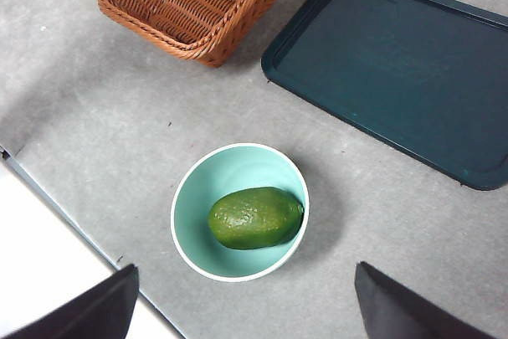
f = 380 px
To be level with the avocado, the gripper must still advance 0.176 metres.
